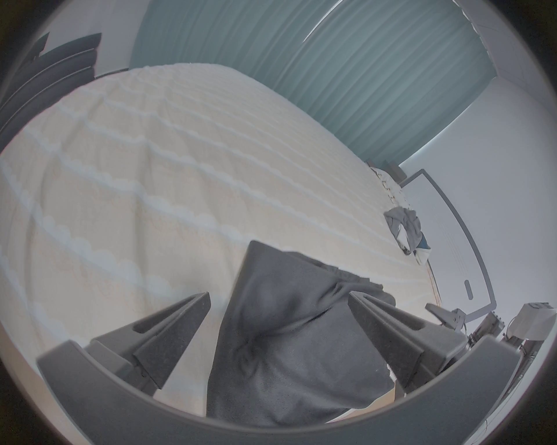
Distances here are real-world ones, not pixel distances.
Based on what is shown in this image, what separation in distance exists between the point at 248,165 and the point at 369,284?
1.016ft

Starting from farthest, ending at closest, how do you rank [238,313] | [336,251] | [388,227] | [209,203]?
[388,227]
[336,251]
[209,203]
[238,313]

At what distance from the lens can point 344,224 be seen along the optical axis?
336 millimetres

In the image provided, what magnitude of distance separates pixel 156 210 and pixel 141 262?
55 millimetres

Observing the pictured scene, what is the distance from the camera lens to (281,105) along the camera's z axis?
2.210ft

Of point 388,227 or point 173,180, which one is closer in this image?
point 173,180

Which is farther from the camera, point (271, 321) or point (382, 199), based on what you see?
point (382, 199)

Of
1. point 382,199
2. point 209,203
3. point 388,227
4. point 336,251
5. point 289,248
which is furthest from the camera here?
point 382,199

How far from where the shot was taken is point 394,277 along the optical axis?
1.240ft

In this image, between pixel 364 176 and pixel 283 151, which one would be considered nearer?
pixel 283 151

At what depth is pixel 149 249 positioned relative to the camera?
0.356 ft

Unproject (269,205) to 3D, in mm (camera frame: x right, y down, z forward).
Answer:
(-12, -27, 227)

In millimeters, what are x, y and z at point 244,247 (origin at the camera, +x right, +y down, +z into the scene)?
(-38, 28, 169)

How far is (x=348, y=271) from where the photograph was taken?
0.258m

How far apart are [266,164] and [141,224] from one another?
0.226 metres

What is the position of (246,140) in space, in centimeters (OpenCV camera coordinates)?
(-6.4, -17.1, 28.4)

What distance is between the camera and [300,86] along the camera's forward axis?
1.052 meters

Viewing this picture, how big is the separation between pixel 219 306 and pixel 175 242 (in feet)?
0.239

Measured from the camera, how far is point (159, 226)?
124 mm

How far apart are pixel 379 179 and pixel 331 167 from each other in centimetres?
107.3

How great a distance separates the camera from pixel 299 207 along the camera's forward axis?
0.875ft

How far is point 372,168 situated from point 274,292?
1660 mm

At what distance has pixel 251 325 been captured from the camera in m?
0.113
